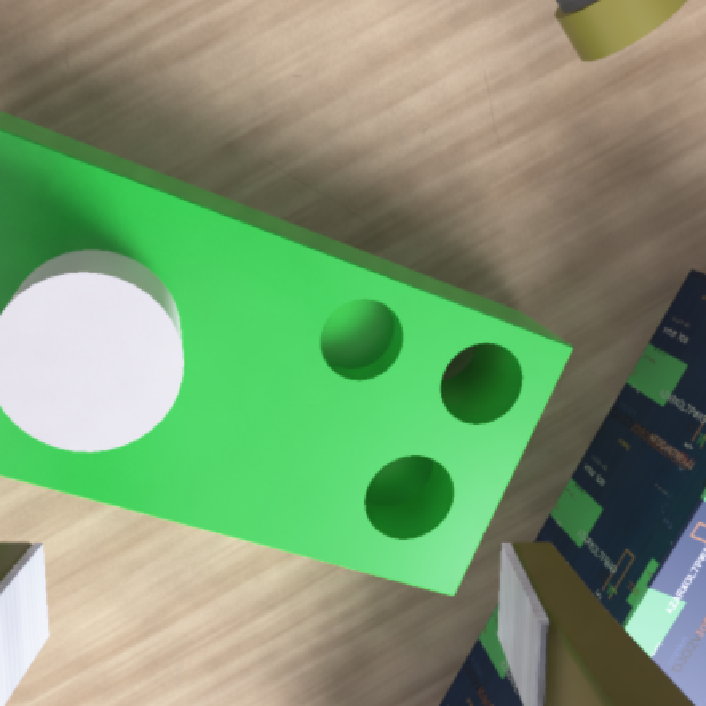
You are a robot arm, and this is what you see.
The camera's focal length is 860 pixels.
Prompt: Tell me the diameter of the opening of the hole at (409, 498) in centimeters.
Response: 2.6 cm.

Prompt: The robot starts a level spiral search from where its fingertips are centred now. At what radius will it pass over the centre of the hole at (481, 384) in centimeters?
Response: 6.7 cm.

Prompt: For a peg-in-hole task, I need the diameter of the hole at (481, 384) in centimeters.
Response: 2.3 cm.

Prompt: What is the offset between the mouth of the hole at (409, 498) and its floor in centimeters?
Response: 2.0 cm.

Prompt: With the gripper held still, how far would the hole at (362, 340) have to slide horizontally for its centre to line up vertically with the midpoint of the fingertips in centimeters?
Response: 3.7 cm.

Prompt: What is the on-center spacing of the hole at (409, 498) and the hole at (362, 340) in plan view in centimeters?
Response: 4.9 cm.

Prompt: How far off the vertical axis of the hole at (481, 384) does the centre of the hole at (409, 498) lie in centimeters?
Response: 3.8 cm.

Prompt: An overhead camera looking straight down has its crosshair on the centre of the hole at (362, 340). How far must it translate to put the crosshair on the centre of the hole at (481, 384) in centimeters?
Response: 3.6 cm.

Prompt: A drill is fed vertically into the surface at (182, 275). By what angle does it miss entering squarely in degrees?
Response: 0°.

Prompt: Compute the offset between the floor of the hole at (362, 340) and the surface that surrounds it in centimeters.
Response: 1.0 cm.

